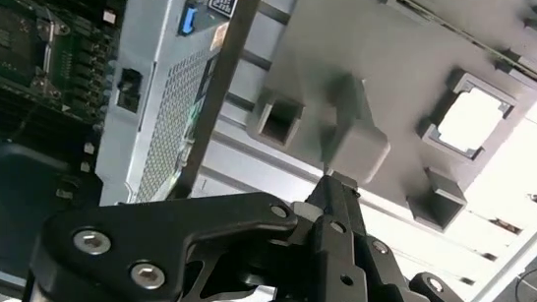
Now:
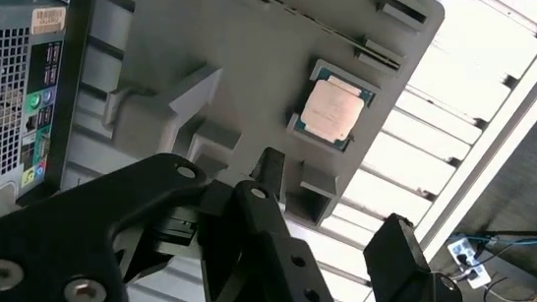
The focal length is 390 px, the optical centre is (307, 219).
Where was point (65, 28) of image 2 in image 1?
[224, 40]
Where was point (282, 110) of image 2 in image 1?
[417, 120]
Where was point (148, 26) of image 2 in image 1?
[299, 38]
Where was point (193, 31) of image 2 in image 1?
[342, 44]
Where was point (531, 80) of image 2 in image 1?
out of view
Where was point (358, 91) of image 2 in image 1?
[498, 104]
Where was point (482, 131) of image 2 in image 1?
out of view
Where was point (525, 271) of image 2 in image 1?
out of view
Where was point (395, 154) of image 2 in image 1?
[516, 162]
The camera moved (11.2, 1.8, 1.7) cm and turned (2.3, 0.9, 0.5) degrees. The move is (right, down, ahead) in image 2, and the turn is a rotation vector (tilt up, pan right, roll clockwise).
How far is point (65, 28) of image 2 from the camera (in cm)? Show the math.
Same point in image 1: (224, 40)
Lens distortion: small
With the camera's turn undone = (224, 40) rotated by (-2.3, -0.9, -0.5) degrees = (218, 59)
Disparity in x = 218 − 65 = 153 px
Pixels from centre = 218 − 307 = -89 px
Depth = (focal length × move right − pixels from centre × move ahead) / disparity = (390 × 11.2 − (-89) × 1.7) / 153 = (4368 − (-151.3)) / 153 = 4519.3 / 153 = 29.5 cm
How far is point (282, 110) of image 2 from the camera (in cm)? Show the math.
Same point in image 1: (417, 120)
Lens distortion: small
With the camera's turn undone = (417, 120) rotated by (-2.3, -0.9, -0.5) degrees = (409, 136)
Disparity in x = 409 − 282 = 127 px
Pixels from centre = 409 − 307 = 102 px
Depth = (focal length × move right − pixels from centre × move ahead) / disparity = (390 × 11.2 − 102 × 1.7) / 127 = (4368 − 173.4) / 127 = 4194.6 / 127 = 33.0 cm
